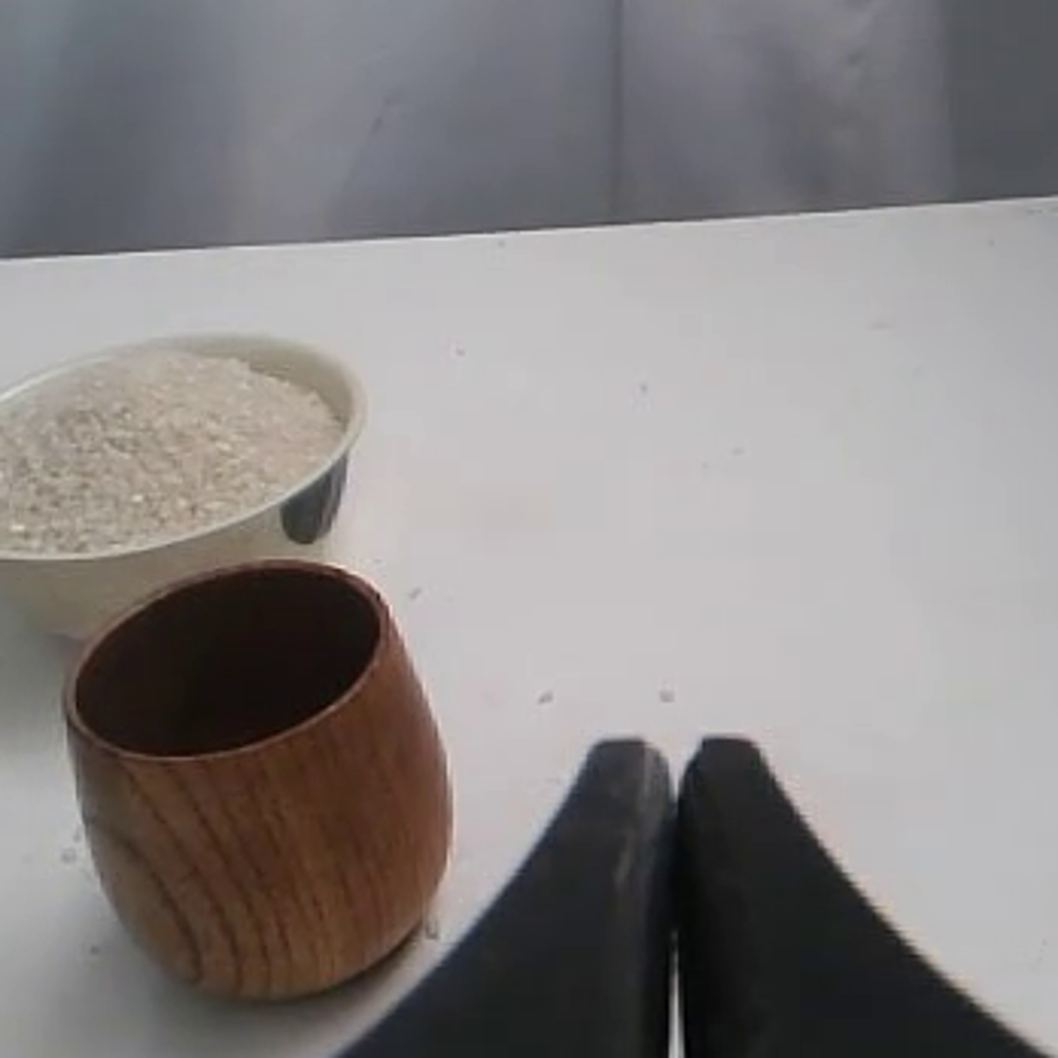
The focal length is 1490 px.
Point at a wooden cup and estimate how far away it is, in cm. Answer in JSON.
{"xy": [259, 755], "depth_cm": 28.5}
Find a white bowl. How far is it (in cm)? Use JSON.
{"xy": [68, 594], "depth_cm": 39.9}
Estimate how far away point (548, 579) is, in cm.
45.3
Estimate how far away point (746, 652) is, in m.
0.418
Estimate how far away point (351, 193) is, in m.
0.863
